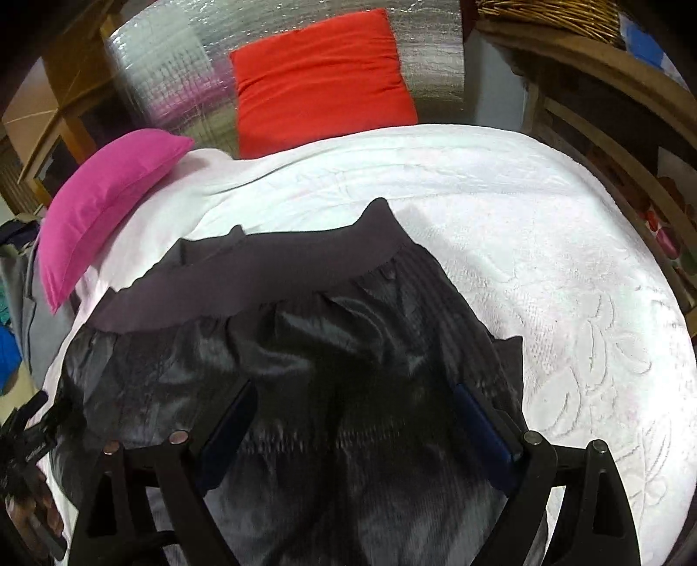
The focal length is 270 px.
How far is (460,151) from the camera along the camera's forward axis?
12.65 inches

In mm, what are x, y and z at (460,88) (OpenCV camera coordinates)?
(265, -541, 466)

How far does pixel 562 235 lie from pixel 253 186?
418 mm

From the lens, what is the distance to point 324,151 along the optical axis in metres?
0.374

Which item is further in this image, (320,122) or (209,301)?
(320,122)

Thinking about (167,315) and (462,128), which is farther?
(462,128)

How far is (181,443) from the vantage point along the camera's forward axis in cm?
6.3

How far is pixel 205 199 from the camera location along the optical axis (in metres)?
0.362

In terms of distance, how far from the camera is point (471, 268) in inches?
8.47

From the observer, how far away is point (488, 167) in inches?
11.54

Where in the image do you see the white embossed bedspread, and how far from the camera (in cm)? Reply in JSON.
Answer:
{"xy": [566, 304], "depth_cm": 18.2}

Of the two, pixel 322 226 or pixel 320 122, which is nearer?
pixel 322 226

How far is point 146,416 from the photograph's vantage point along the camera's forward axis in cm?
14.0

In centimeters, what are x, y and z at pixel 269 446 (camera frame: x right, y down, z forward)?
(-4.8, 8.1, 13.5)

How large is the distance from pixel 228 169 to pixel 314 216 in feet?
0.797

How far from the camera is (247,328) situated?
180 millimetres

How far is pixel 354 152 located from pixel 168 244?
320mm

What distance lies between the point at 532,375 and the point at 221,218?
40.5 centimetres
